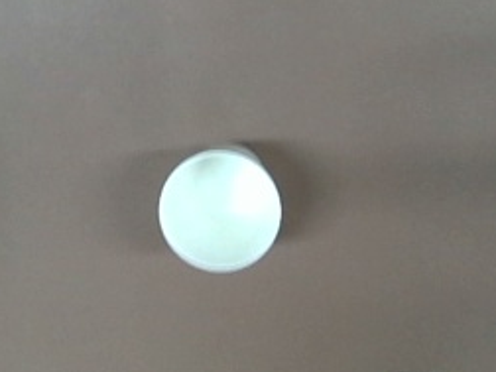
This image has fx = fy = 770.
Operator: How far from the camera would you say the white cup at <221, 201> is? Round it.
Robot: around 50 cm
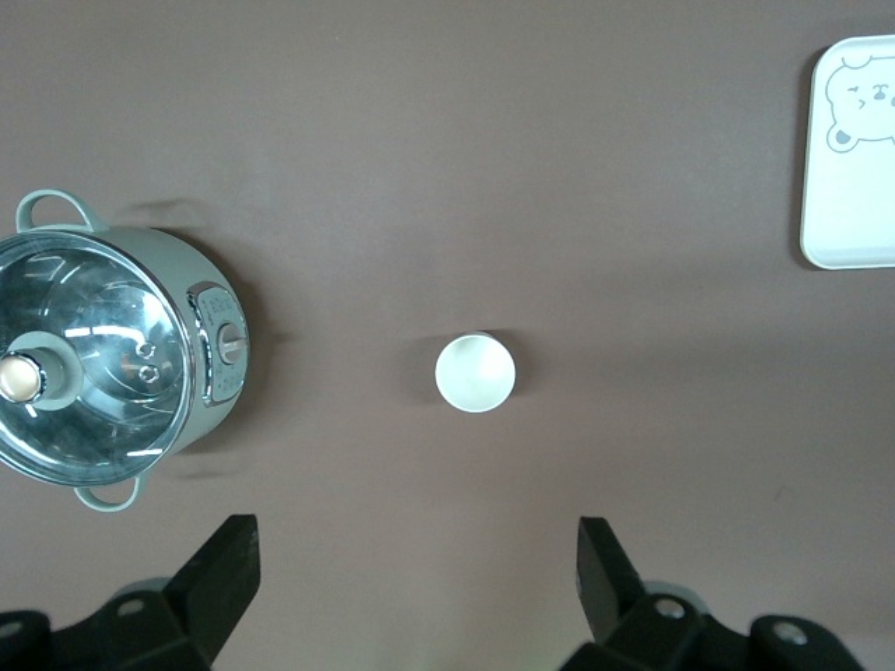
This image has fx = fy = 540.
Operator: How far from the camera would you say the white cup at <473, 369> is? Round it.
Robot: around 56 cm
